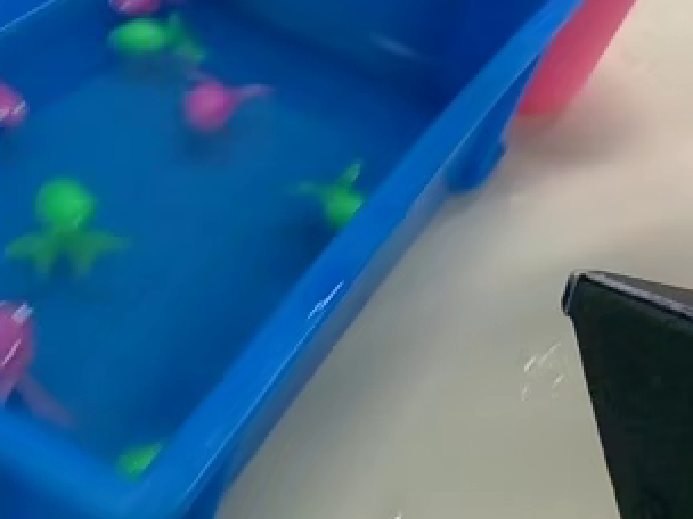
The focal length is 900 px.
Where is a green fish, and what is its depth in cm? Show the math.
Location: (140, 37)
Endpoints: (113, 30), (194, 39)
Apparent span = sqrt((194 - 113)**2 + (39 - 30)**2) = 81 px
True span ~ 3.5 cm
Distance from the camera = focal length * true span / apparent span = 900 * 3.5 / 81 = 38.9 cm
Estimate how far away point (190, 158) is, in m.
0.324
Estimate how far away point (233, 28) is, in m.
0.388
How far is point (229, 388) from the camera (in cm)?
18.3
